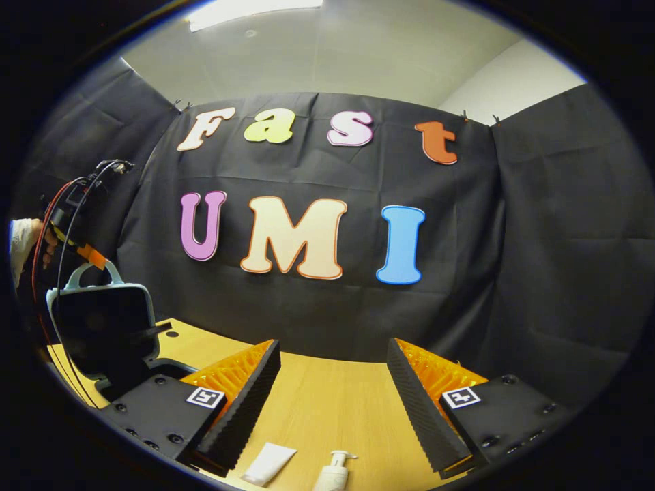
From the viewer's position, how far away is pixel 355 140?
91.4cm

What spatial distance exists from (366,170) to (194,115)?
1240mm

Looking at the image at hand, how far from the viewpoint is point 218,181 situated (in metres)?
0.884

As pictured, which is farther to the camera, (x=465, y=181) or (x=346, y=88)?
(x=346, y=88)

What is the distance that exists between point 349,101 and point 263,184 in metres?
0.733

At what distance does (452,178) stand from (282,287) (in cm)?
90.1

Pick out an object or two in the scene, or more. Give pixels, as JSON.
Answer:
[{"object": "white pump bottle", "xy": [333, 472]}, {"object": "suitcase lid", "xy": [105, 327]}, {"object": "white squeeze tube", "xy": [267, 464]}]

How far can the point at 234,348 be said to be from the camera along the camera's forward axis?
2.260 ft

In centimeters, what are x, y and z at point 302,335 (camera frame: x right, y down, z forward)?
(-9.7, 38.8, 76.7)

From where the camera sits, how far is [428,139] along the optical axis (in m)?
0.901

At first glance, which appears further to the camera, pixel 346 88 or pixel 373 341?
pixel 346 88

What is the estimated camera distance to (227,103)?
1.009 meters

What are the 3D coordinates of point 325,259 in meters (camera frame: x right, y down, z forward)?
(-0.009, 0.058, 0.802)

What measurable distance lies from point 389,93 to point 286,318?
3.095 m

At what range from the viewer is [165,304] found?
81.0 centimetres

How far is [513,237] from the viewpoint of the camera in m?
0.712

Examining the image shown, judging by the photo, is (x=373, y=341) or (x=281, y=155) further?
(x=281, y=155)

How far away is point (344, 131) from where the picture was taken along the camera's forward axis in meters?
0.928
